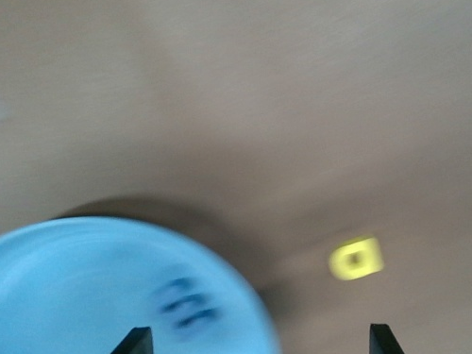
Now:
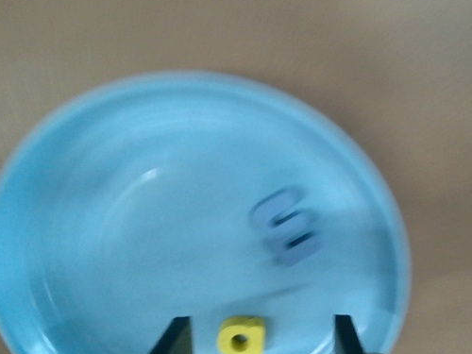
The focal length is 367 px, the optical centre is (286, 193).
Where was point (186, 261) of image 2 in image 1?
[104, 344]
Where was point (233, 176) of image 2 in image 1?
[132, 275]
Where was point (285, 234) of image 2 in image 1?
[179, 316]
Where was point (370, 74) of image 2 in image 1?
[231, 187]
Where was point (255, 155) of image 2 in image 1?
[147, 258]
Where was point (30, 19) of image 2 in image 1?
out of view
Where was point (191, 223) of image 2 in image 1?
[103, 315]
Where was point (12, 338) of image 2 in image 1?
out of view
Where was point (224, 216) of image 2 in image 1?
[130, 307]
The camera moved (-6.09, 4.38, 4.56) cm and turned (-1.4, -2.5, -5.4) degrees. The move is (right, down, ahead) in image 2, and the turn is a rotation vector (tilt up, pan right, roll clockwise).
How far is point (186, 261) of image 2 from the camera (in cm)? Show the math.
In image 1: (104, 344)
Lens distortion: small
Corrected for the turn = (104, 344) rotated by (1.4, 2.5, 5.4) degrees = (113, 314)
Shift in x = 113 - 186 = -73 px
Pixels from centre = 113 - 286 = -173 px
Depth = (focal length · move right - pixels from centre · move ahead) / shift = (367 · (-6.09) - (-173) · 4.56) / (-73) = (-2235.03 - (-788.88)) / (-73) = -1446.15 / (-73) = 19.8 cm
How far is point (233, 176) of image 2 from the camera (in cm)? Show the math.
In image 1: (132, 275)
Lens distortion: small
Corrected for the turn = (132, 275) rotated by (1.4, 2.5, 5.4) degrees = (145, 251)
Shift in x = 145 - 233 = -88 px
Pixels from centre = 145 - 286 = -141 px
Depth = (focal length · move right - pixels from centre · move ahead) / shift = (367 · (-6.09) - (-141) · 4.56) / (-88) = (-2235.03 - (-642.96)) / (-88) = -1592.07 / (-88) = 18.1 cm
